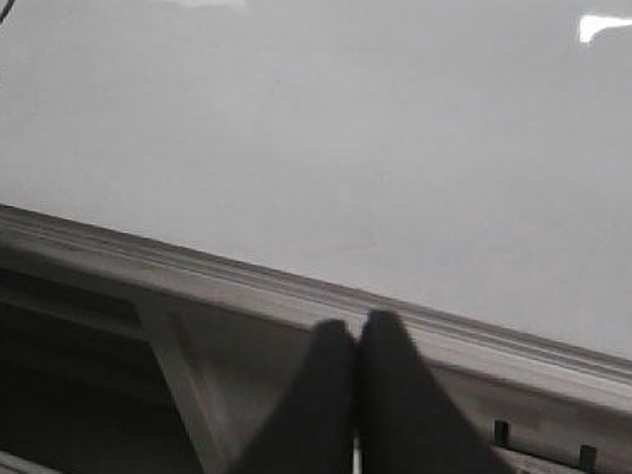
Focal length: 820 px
How far away from the viewer does point (436, 473) sit, in millimetres? Reply in plain English.
Approximately 78 millimeters.
How far is point (227, 402) to point (500, 71), in millimetres? Reply in plain English.
Just about 295 millimeters.
how much farther is point (227, 402) compared to point (500, 71)
[millimetres] Reply in plain English.
228 millimeters farther.
Is point (146, 69) or is point (549, 89) the farther one from the camera? Reply in plain English.
Point (146, 69), it's more distant.
How far would I have to move to get from point (146, 69) to point (56, 76) in a straight line, in millimetres? Reply in plain English.
It's about 44 millimeters.
So how far away from us is point (170, 22) in this picture, in millimetres? Reply in plain English.
Around 311 millimeters.
